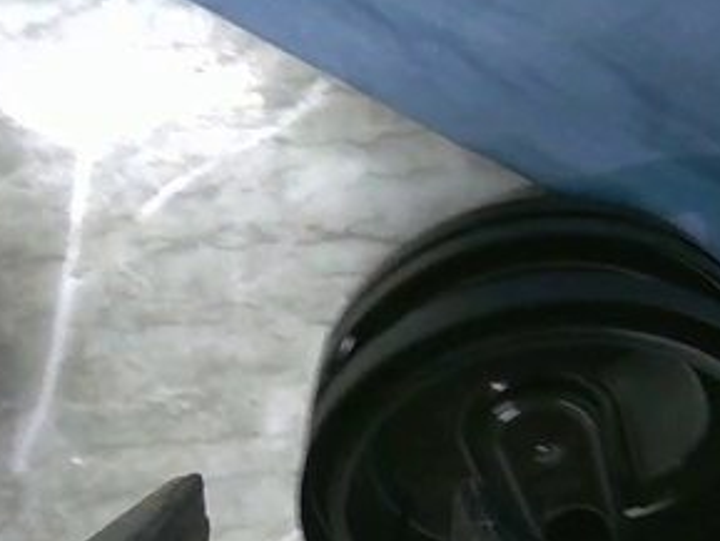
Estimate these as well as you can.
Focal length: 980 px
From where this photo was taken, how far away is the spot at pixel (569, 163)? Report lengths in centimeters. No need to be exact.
About 18 centimeters.

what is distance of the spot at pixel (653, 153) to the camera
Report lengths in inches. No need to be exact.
About 7 inches.

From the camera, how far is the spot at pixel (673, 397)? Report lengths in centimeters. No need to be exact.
About 17 centimeters.

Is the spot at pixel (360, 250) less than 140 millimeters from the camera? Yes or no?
No.

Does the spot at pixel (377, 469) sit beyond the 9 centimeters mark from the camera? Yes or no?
Yes.

